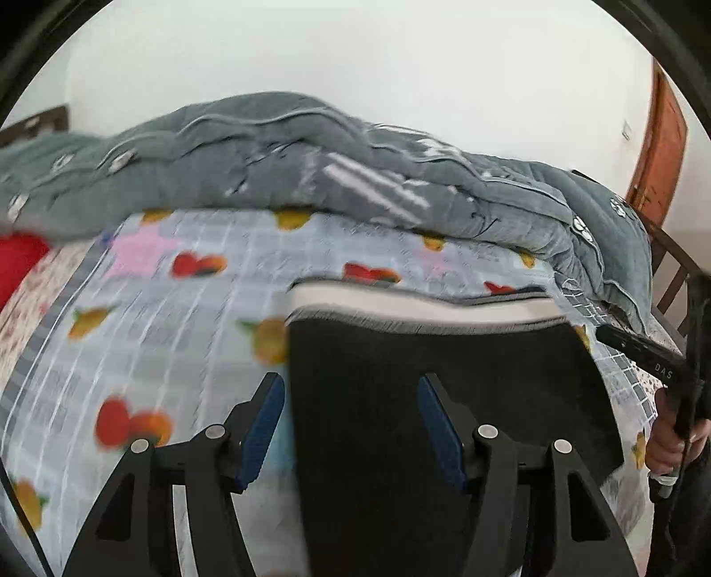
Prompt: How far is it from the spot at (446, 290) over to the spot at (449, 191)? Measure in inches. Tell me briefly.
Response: Around 6.9 inches, point to point.

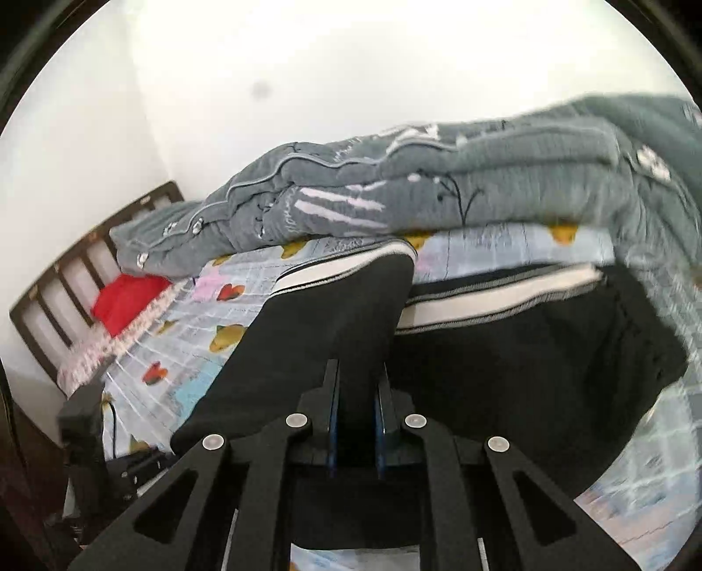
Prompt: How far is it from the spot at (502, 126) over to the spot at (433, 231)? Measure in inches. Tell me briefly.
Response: Around 8.3 inches, point to point.

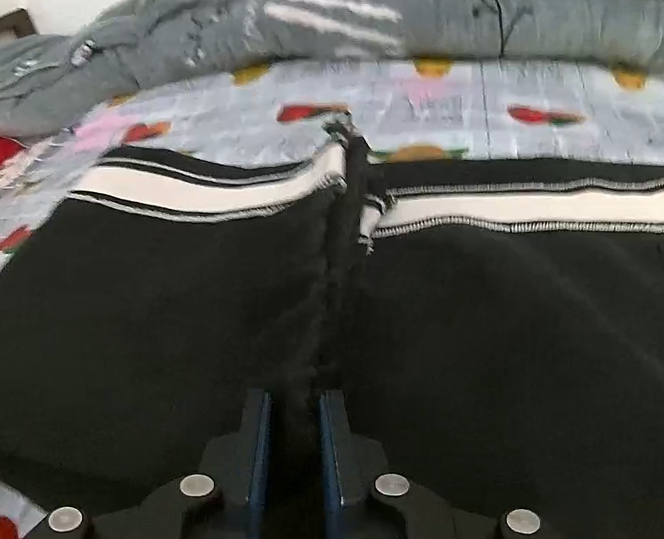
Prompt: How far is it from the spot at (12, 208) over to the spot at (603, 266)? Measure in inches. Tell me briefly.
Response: Around 23.2 inches, point to point.

